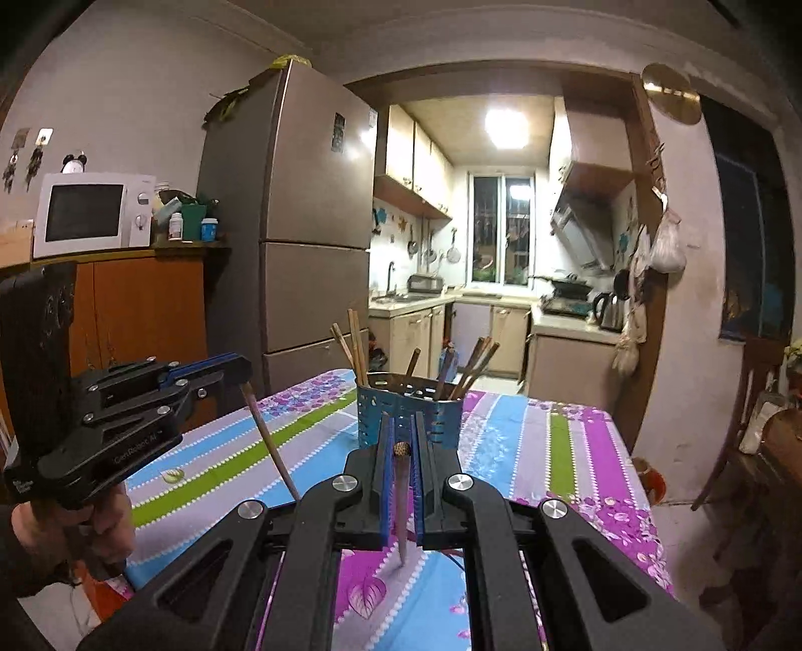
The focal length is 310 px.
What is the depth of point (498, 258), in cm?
331.0
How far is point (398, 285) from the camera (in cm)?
299.0
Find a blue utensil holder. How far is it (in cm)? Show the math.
Location: (382, 398)
Edges: (357, 409), (462, 411)
Size in the image = √((462 − 357)² + (411 − 409)²) = 105 px
True size ≈ 13.9 cm
Distance = focal length × true size / size in the image = 310 × 13.9 / 105 = 41.0 cm
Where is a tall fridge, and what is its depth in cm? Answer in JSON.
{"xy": [288, 166], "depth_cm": 81.8}
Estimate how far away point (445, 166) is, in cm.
281.3
